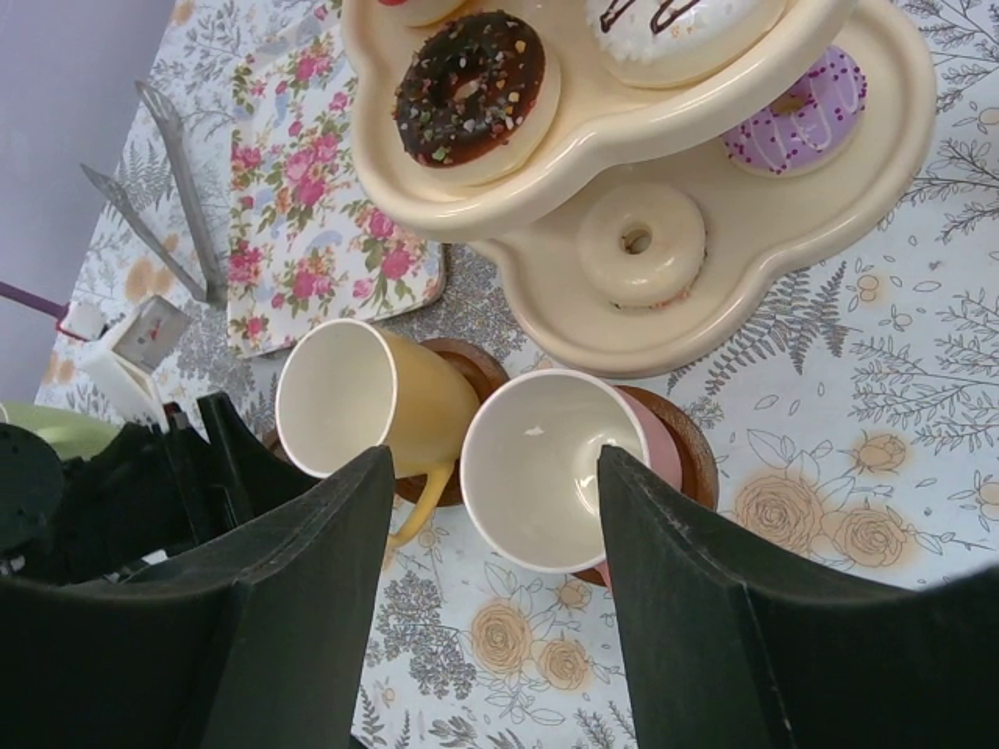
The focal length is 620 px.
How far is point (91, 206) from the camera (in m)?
0.696
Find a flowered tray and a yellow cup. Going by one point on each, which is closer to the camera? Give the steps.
Flowered tray: at (317, 256), depth ≈ 48.7 cm
Yellow cup: at (359, 386), depth ≈ 34.7 cm
Compare the depths: 34.7 < 48.7
Closer to the camera: yellow cup
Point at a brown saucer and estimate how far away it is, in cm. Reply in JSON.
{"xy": [698, 479], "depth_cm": 31.4}
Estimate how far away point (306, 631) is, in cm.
8.5
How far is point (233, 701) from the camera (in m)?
0.064
